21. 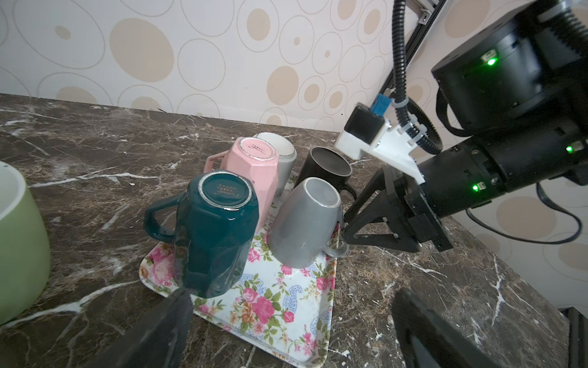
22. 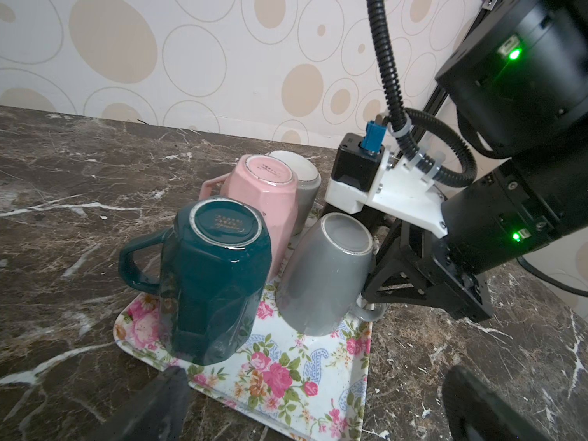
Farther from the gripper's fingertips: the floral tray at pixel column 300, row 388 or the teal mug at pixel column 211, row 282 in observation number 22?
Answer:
The floral tray.
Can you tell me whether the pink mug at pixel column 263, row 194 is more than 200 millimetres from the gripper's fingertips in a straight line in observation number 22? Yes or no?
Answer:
No.
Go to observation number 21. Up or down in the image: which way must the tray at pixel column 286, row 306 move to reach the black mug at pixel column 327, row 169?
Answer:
Up.
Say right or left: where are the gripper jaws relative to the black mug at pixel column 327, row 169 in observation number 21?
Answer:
Left.
